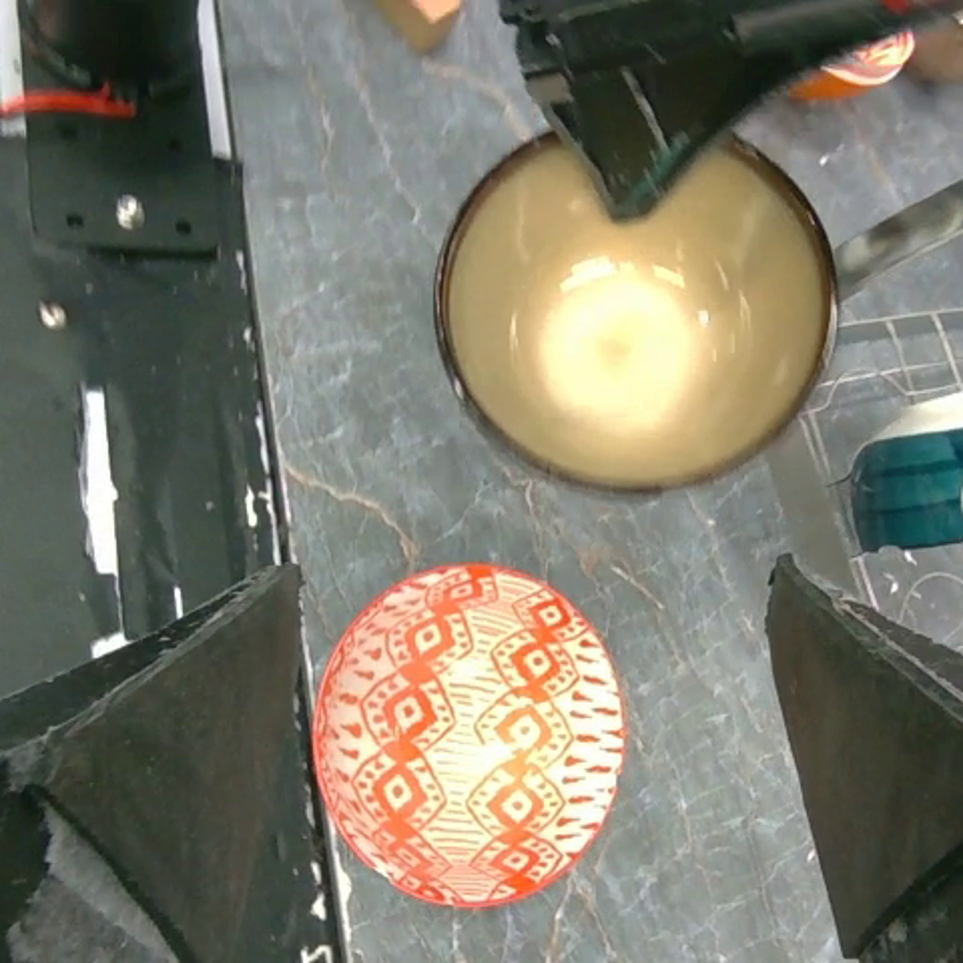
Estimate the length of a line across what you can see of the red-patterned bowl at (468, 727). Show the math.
Physical size ≈ 11.7 cm
Opposite edges: (468, 566), (468, 907)
Size in pixels = 907 − 566 = 341 px
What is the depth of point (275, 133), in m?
0.40
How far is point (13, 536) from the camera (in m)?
0.30
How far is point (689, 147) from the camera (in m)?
0.24
